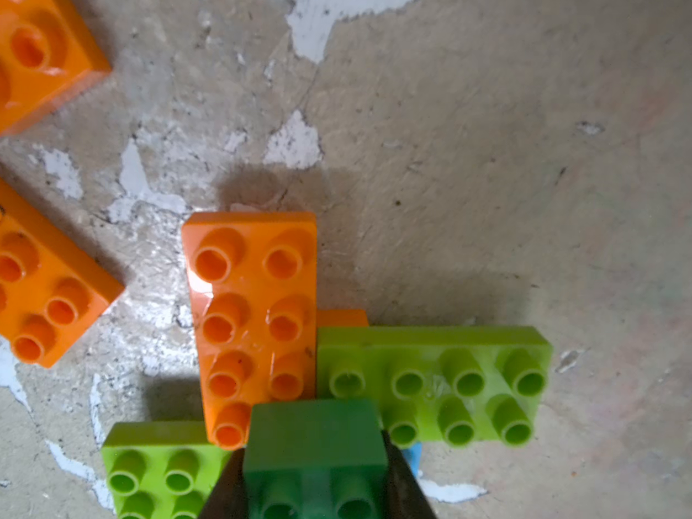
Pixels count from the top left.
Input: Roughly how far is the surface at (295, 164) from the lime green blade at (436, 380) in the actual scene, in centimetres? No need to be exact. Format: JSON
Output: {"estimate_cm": 7}
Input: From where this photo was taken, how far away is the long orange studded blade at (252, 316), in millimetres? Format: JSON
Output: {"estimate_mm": 93}
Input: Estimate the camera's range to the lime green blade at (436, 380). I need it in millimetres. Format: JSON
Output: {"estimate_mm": 106}
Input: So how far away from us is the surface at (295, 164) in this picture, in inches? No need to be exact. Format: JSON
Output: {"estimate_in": 4}
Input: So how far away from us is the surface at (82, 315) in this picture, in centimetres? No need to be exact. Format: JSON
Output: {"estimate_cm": 10}
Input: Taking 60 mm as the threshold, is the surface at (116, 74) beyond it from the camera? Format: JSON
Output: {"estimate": true}
